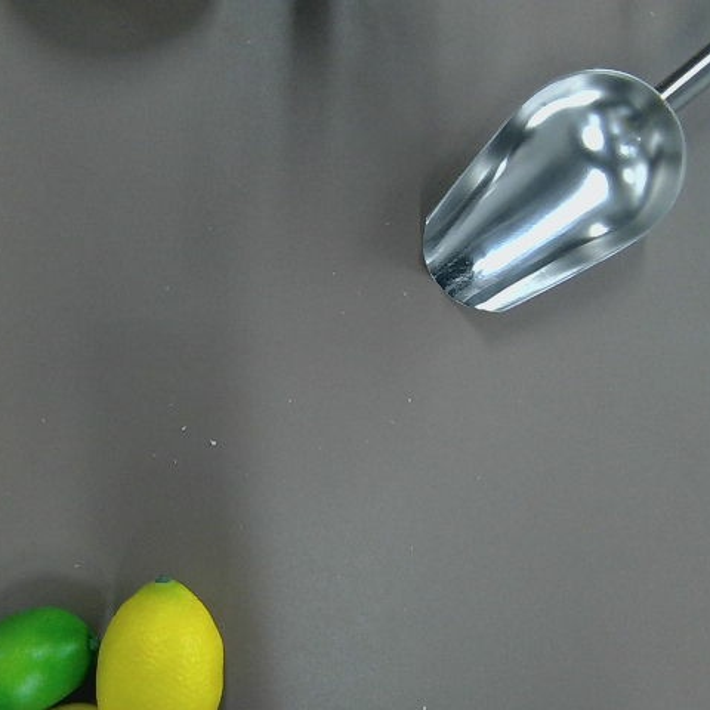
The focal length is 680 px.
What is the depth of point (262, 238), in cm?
40.6
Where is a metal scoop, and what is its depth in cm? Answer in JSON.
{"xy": [576, 178], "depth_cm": 38.2}
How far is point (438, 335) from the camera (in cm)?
40.6
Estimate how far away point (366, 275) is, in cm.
40.6
